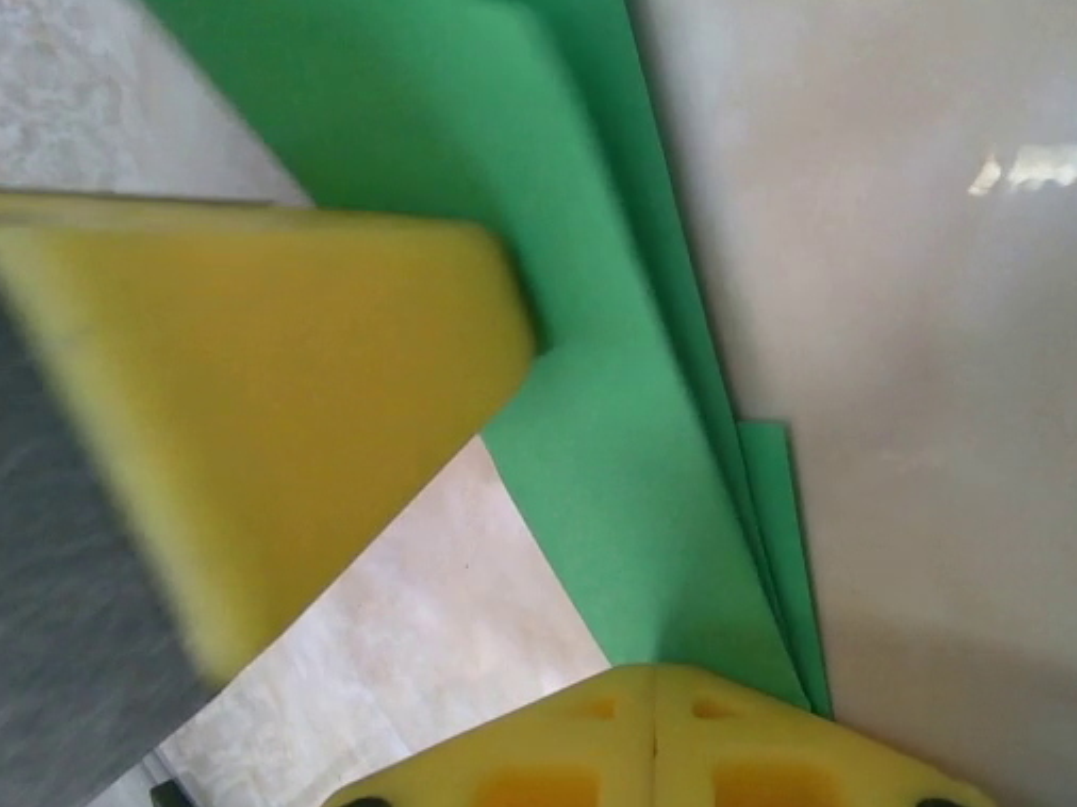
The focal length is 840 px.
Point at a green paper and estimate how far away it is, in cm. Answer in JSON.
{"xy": [767, 446], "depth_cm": 7.4}
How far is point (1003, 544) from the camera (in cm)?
6.2
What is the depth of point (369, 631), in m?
0.156
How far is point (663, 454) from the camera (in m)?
0.080
